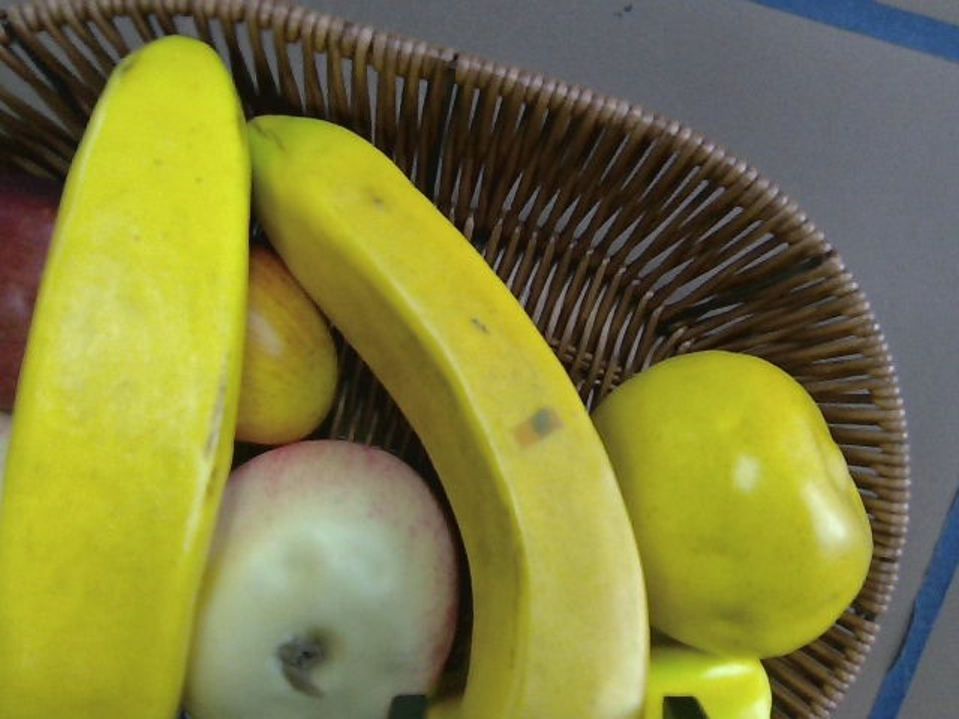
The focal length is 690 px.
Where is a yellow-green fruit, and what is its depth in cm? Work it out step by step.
Position in the image: (751, 523)
Edge pixels: (698, 352), (782, 654)
Size in pixels = sqrt((782 - 698)^2 + (654 - 352)^2) = 313 px
Real size ≈ 7.3 cm
Distance = focal length * real size / size in pixels = 690 * 7.3 / 313 = 16.1 cm
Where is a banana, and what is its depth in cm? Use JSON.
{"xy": [125, 411], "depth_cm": 12.3}
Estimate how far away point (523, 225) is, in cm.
20.8
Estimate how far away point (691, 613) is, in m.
0.158
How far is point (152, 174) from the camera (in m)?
0.134
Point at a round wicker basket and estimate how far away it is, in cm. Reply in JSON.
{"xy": [645, 246], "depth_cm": 20.4}
